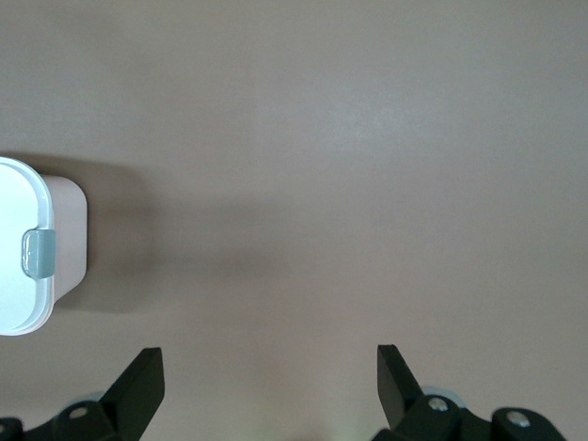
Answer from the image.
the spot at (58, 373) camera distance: 679 millimeters
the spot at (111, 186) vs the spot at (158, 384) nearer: The spot at (158, 384)
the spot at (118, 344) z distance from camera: 667 millimeters
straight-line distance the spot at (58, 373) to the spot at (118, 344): 132 millimeters
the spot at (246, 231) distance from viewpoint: 627 millimeters
